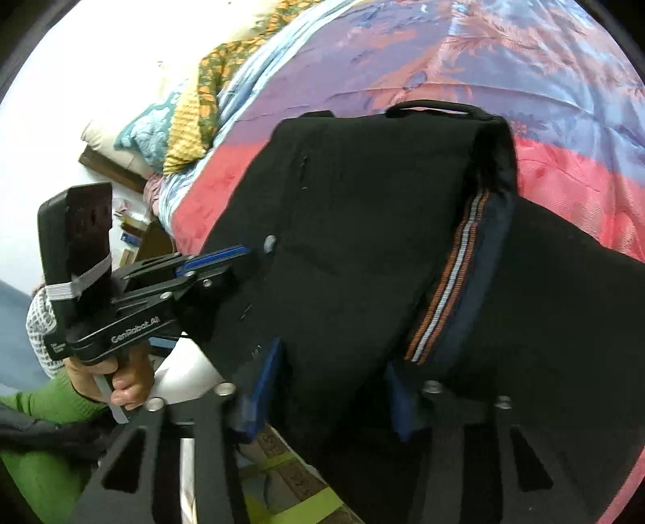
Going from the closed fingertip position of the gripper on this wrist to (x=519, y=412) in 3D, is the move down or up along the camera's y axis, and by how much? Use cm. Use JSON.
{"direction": "down", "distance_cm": 2.1}

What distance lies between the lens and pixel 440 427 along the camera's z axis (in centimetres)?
5.6

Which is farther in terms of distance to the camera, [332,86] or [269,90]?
[269,90]

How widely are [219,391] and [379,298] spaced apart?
0.234ft

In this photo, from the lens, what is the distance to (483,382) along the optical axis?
0.279 feet

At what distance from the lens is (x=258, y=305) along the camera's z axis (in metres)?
0.151

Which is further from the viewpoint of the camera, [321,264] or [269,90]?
[269,90]

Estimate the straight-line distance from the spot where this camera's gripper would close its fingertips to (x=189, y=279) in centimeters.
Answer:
9.8

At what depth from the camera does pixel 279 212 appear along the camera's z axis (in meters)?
0.164

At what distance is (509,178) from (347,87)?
0.910ft

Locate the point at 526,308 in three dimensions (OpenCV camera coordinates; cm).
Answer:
(9.2, 1.4, 8.6)

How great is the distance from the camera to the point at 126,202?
85.1 cm

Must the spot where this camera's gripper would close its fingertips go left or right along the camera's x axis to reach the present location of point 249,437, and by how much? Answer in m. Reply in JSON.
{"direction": "left", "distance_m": 0.023}

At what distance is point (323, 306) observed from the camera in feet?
0.395

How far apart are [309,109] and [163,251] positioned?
75.9 cm

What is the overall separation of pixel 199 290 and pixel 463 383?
16.3 cm

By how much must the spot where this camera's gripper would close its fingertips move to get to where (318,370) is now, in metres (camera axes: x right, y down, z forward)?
(-0.005, 0.007, -0.019)

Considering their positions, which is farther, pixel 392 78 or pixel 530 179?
pixel 392 78

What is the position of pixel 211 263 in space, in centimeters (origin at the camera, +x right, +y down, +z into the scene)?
(-8.1, -1.0, 16.2)

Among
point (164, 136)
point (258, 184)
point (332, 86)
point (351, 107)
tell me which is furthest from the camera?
point (164, 136)

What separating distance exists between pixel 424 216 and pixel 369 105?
0.210 meters

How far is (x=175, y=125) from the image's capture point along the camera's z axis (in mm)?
529

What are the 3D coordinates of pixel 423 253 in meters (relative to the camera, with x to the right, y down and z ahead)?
(0.040, -0.010, 0.097)

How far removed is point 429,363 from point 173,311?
143mm

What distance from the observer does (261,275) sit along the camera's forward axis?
0.160 metres

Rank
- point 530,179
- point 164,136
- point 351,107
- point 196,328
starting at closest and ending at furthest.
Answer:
point 530,179
point 196,328
point 351,107
point 164,136

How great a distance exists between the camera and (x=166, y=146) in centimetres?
63.5
